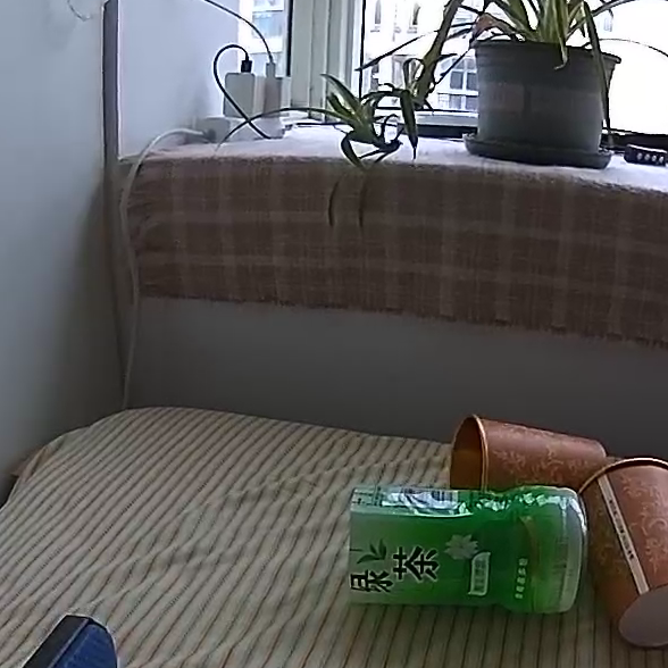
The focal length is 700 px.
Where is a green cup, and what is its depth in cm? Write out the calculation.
Pixel: (465, 551)
Endpoints: (348, 549), (586, 549)
Apparent span = 586 - 348 = 238 px
Physical span ≈ 11.5 cm
Distance from the camera = focal length * physical span / apparent span = 700 * 11.5 / 238 = 33.8 cm
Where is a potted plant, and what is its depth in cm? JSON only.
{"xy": [539, 90], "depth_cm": 58.2}
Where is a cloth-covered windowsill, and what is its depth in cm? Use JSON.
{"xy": [578, 243], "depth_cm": 54.6}
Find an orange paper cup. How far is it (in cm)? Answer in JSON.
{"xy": [646, 545], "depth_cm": 32.6}
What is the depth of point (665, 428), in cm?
59.7
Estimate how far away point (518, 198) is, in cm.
53.9
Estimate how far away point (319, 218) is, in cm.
57.1
